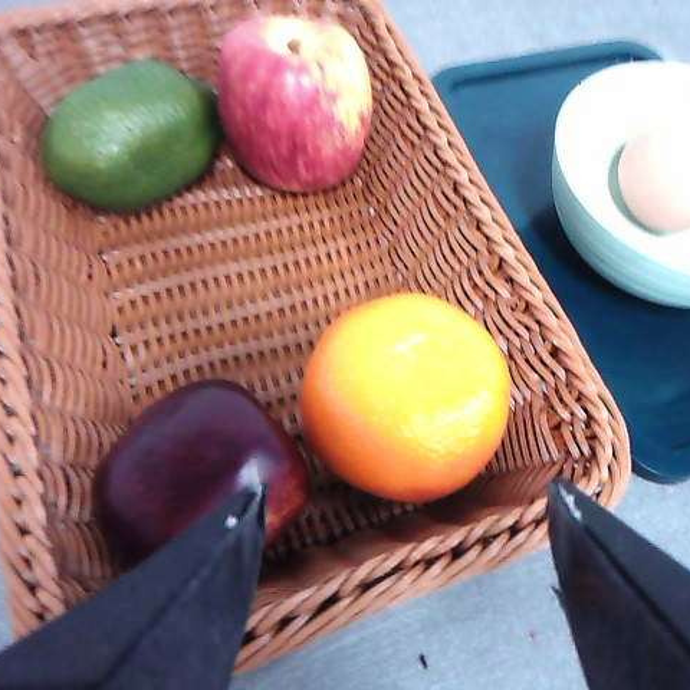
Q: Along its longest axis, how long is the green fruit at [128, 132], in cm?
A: 7.9
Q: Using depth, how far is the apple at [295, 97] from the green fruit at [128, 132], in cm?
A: 7.1
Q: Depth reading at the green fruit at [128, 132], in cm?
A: 27.5
